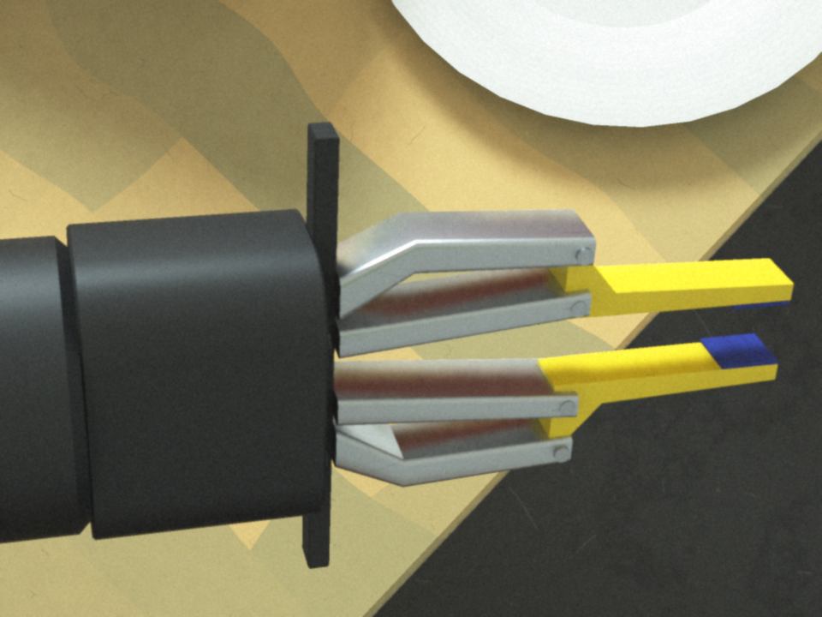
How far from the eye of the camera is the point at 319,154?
347mm

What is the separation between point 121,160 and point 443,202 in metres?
0.136

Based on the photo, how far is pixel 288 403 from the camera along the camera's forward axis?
1.161 ft

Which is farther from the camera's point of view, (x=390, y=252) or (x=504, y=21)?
(x=504, y=21)

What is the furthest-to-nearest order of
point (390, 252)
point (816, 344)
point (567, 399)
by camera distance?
1. point (816, 344)
2. point (567, 399)
3. point (390, 252)

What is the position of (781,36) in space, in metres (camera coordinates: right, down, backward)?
(0.156, -0.114, -0.631)

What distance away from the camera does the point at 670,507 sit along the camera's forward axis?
1222mm

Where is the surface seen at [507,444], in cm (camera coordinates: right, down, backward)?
(2.6, 3.6, -39.9)

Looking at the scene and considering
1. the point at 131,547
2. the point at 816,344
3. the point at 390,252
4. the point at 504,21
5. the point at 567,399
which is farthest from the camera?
the point at 816,344

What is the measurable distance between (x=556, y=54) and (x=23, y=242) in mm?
330

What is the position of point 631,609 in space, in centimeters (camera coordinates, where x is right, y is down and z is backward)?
(17.7, 24.2, -120.3)

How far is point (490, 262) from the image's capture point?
36.8 cm

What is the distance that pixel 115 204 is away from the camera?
62.5cm

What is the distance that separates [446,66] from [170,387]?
328 mm

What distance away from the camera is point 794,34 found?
63.0 centimetres

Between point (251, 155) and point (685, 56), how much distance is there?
7.37 inches

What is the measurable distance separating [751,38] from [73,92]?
288mm

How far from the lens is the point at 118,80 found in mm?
637

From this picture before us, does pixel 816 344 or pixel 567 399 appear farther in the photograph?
pixel 816 344

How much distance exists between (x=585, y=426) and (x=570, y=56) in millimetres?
643

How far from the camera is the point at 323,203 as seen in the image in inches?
13.93

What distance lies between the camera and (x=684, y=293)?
390mm

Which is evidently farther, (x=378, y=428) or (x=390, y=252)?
(x=378, y=428)
